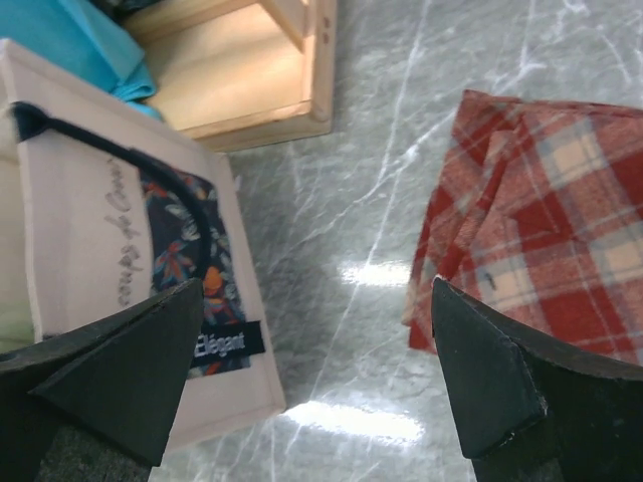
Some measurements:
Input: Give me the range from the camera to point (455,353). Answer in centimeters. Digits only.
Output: 11.8
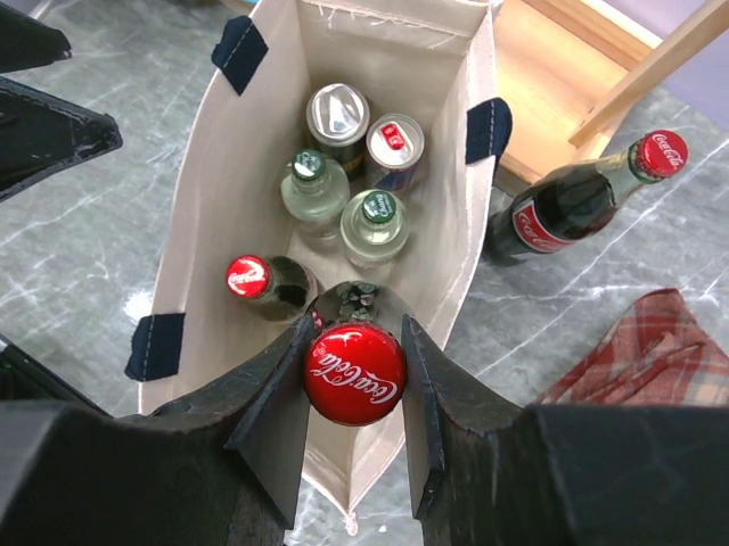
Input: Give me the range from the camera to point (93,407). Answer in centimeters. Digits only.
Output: 49.2
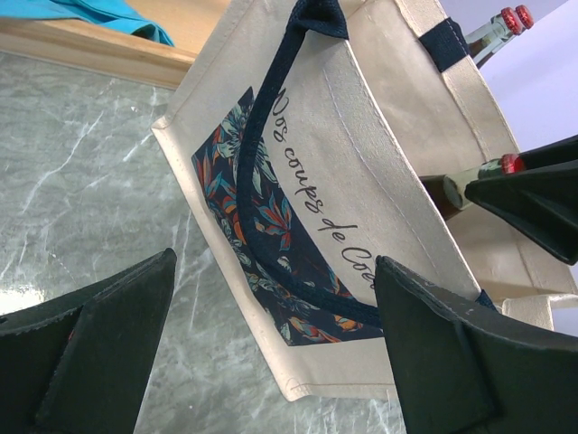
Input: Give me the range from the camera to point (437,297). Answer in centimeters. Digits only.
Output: 9.7
